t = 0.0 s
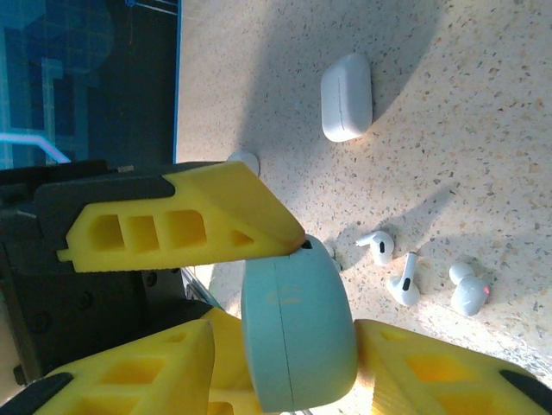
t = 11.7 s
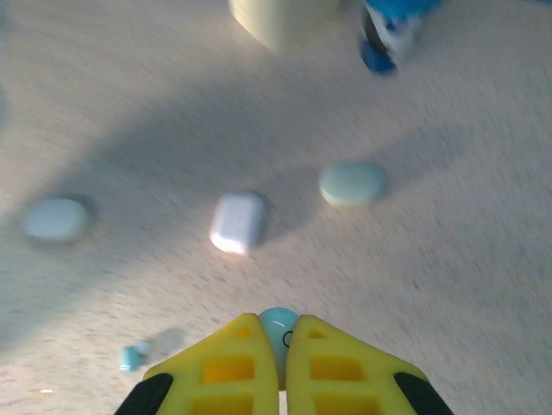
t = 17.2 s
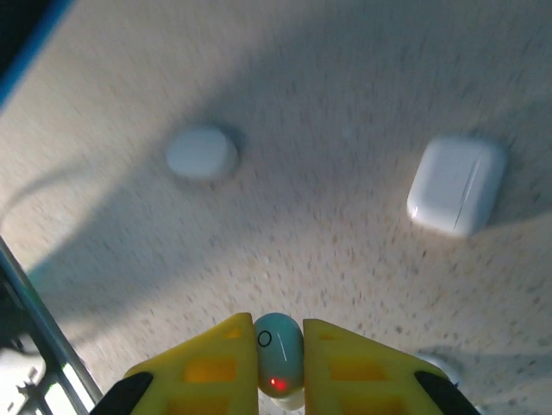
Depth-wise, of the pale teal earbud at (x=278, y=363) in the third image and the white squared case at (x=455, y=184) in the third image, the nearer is the pale teal earbud.
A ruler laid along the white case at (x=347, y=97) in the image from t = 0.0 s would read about 2 inches.
